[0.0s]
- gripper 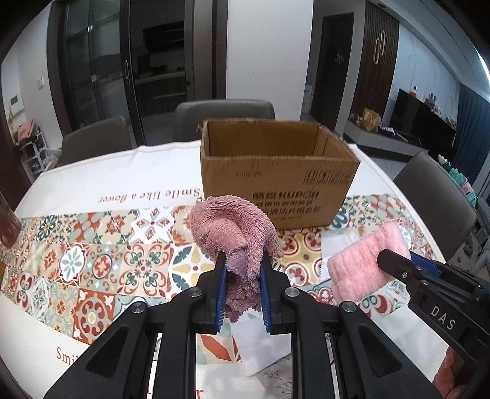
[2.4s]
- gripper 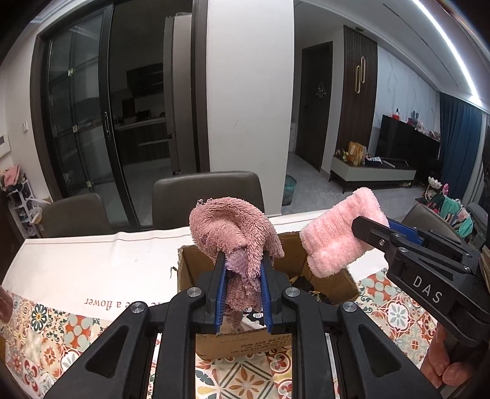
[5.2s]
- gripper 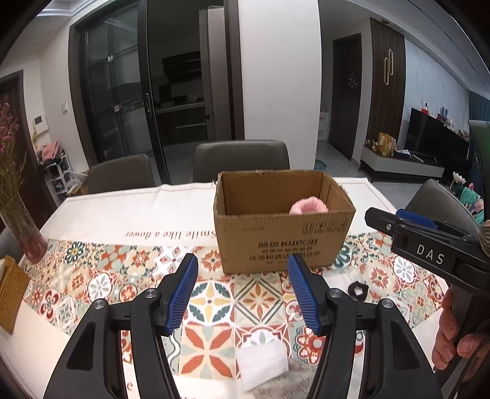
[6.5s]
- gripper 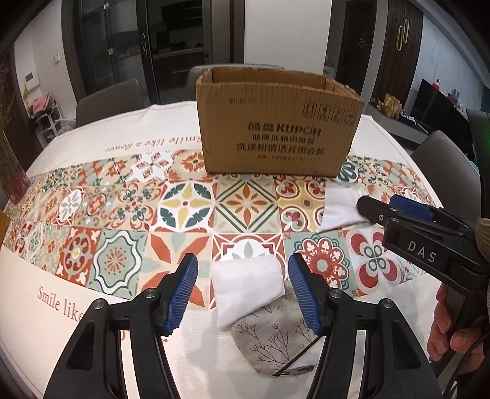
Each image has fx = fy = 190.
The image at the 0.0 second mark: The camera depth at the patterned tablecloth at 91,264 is 25.6 cm.
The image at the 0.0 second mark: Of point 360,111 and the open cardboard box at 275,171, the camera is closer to the open cardboard box at 275,171.
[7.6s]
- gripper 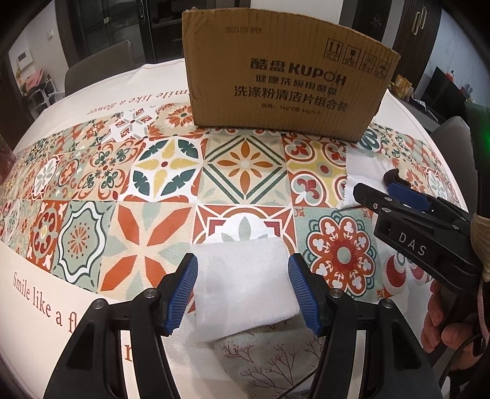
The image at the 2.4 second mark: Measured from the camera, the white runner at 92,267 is 38.0 cm away.
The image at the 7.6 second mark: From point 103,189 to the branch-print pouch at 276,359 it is 23.9 cm.
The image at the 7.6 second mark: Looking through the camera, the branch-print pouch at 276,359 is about 9.5 cm away.
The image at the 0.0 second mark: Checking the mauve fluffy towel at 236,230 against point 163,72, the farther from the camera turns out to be point 163,72.
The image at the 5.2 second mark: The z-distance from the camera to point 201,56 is 113.1 cm.
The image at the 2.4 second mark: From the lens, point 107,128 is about 100.9 cm away.
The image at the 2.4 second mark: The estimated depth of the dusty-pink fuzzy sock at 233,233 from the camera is 11.5 cm.
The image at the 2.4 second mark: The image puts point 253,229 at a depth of 11.4 cm.
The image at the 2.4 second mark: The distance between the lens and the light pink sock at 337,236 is 14.5 cm.
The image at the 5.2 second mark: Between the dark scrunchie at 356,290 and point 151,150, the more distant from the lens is point 151,150.
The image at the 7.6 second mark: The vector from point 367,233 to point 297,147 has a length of 12.5 cm.
